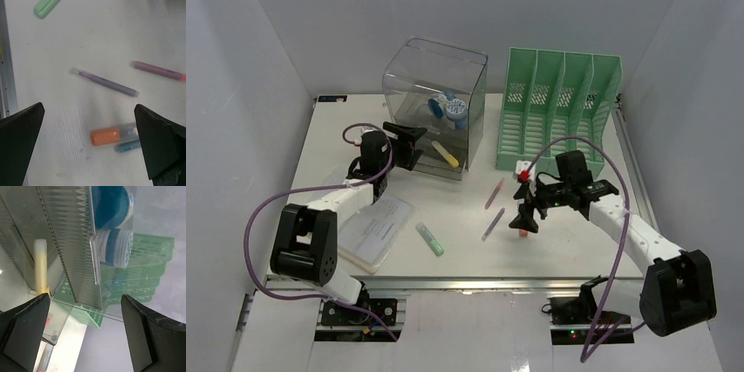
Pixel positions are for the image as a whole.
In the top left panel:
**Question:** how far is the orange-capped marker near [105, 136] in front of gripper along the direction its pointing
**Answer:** 0.020 m from the fingertips.

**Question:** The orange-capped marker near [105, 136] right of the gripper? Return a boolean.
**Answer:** True

